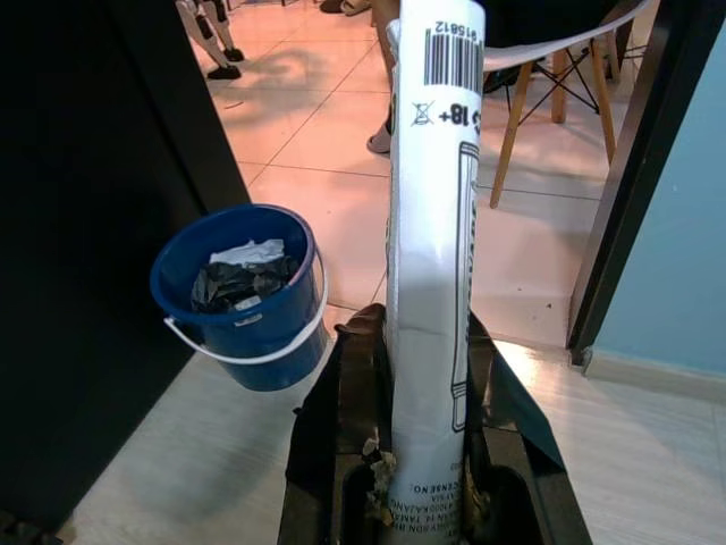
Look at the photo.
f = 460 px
Guess how far the flat white packet at pixel column 433, row 227 is from the lens. Give it in centimeters. Number only.
6.7

Looking at this photo, what's the depth of point column 389, row 499 in centimeters? Number only.
6.8

How much distance separates the camera from point column 272, row 217 in centimeters? Number only.
89.3

I'm trying to tell which is farther from the camera, point column 549, row 33 or point column 644, row 116.
point column 549, row 33

